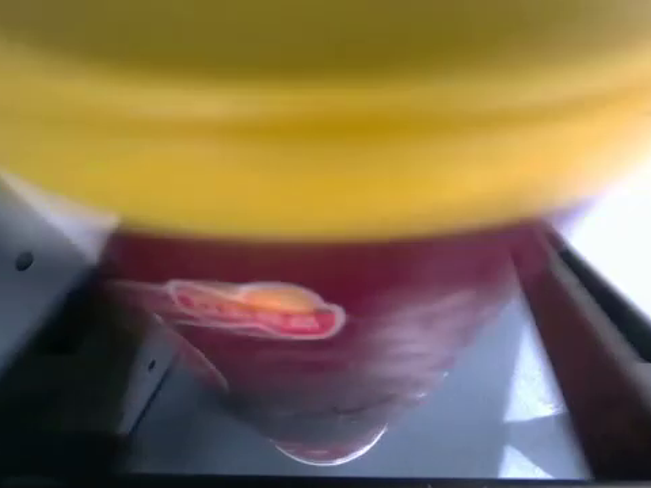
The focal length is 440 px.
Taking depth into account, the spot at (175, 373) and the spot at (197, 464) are 3.9 centimetres apart.
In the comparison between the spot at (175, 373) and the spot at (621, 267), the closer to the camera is the spot at (175, 373).
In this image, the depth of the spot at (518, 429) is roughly 19.7 centimetres.
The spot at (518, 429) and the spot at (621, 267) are 11.4 centimetres apart.
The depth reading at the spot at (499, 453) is 19.1 centimetres.
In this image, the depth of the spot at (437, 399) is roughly 20.3 centimetres.
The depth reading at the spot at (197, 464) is 17.8 centimetres.
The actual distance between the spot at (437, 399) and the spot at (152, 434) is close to 12.6 centimetres.
